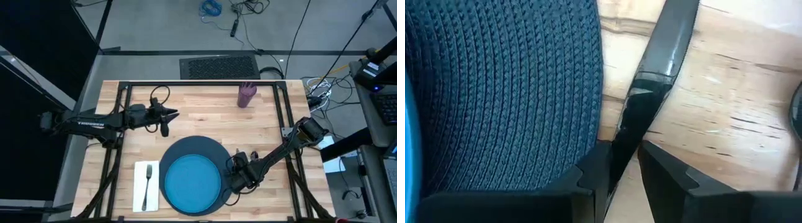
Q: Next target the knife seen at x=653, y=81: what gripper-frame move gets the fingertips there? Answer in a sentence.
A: My fingers reach the knife seen at x=653, y=81 once I move 15 mm right, 34 mm up and 7 mm forward.
